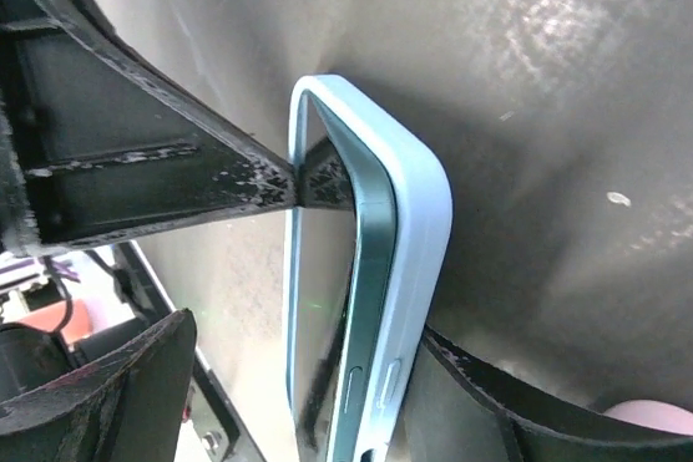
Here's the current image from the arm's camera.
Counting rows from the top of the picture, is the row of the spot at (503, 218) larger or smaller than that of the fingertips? Smaller.
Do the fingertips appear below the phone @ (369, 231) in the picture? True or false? True.
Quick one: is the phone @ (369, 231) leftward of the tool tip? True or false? False.
